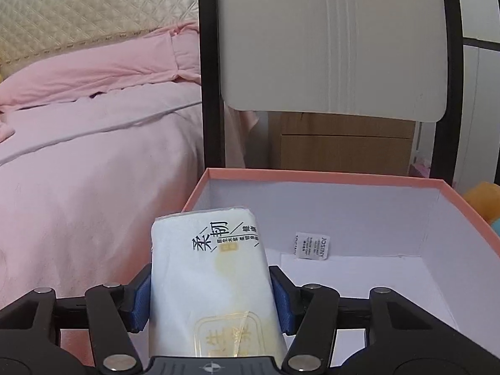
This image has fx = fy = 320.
the little white sachet depth	14.8 inches.
line length the open pink box located at (324, 177) to the little white sachet located at (311, 245)	3.5 inches.
required jaw opening for the little white sachet	1.8 inches.
